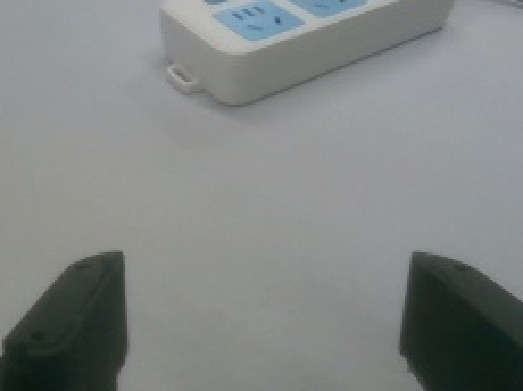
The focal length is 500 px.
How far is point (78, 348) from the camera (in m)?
0.071
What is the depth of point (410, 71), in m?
0.263
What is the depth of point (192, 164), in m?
0.214
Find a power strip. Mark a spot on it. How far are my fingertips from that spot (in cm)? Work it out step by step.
Where the fingertips would meet: pixel (260, 290), depth ~ 11.2 cm
Power strip: pixel (310, 23), depth ~ 23.6 cm
Ahead = object depth - fingertip depth = 23.6 - 11.2 = 12.4 cm
Right of the fingertips ~ 3.4 cm
Down from the fingertips ~ -11.9 cm
Straight-line distance = sqrt(ahead**2 + right**2 + down**2) = sqrt(12.4**2 + 3.4**2 + (-11.9)**2) = 17.5 cm
